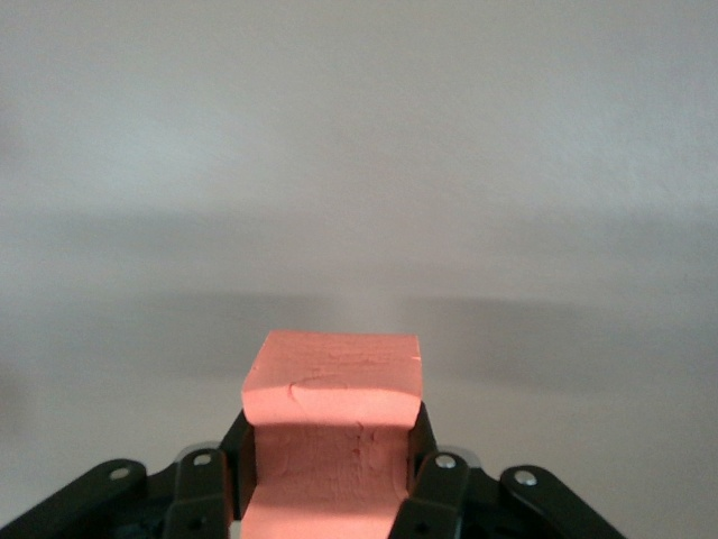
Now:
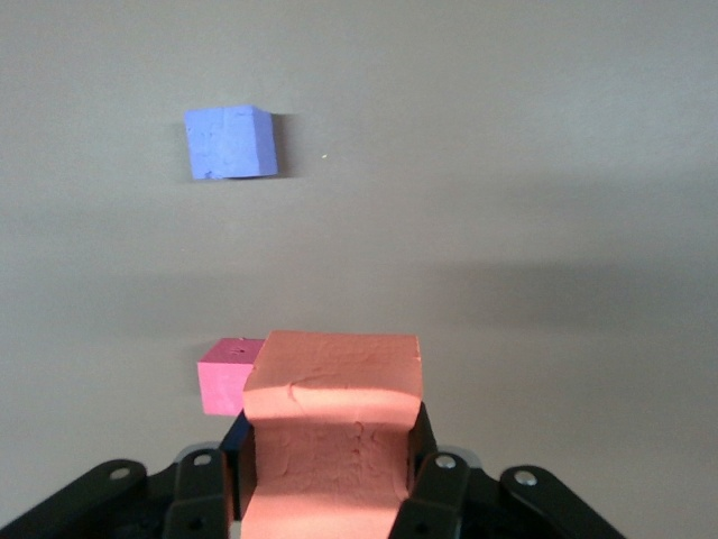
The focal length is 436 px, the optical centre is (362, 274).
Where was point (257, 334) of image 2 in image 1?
out of view
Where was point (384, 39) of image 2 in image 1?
[25, 20]
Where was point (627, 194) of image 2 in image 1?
[335, 230]
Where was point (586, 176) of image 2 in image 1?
[282, 205]
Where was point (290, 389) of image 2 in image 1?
moved
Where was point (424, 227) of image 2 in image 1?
[97, 258]
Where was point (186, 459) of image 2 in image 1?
on the gripper
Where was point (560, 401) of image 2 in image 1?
hidden
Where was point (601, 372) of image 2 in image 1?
hidden
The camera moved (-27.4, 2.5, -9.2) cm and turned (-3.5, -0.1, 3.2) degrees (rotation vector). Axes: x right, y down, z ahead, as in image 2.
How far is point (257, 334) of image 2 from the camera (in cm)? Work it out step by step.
Same point in image 1: out of view, so can't triangulate
Depth: about 48.3 cm
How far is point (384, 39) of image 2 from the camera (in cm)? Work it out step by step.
Same point in image 1: (25, 20)
Lens distortion: small
Without the rotation = (25, 20) rotated by (3.5, 0.1, -3.2) degrees = (-1, 4)
Parallax in x = -1 - 384 = -385 px
Pixels from centre = -1 - 362 = -363 px
Depth = (focal length * move right - pixels from centre * move ahead) / parallax = (436 * (-27.4) - (-363) * (-9.2)) / (-385) = (-11946.4 - 3339.6) / (-385) = -15286 / (-385) = 39.7 cm
